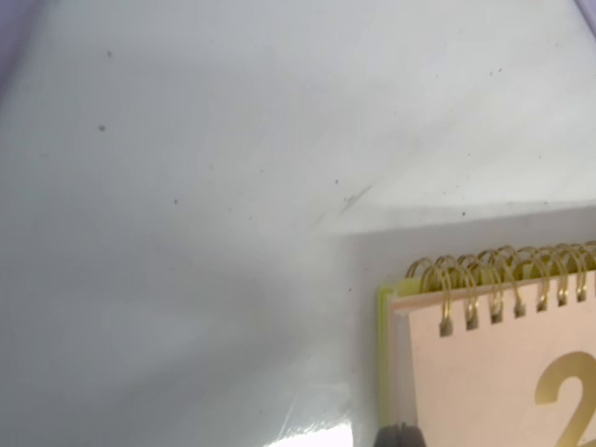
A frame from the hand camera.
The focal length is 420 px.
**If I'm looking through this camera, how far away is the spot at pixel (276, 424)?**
About 12.4 cm.

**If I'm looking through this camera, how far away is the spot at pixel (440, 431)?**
About 10.2 cm.

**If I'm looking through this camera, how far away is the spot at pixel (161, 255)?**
About 11.7 cm.

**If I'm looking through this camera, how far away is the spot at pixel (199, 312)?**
About 11.9 cm.

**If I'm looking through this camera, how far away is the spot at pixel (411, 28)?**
About 12.7 cm.

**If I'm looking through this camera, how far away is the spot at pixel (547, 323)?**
About 10.9 cm.

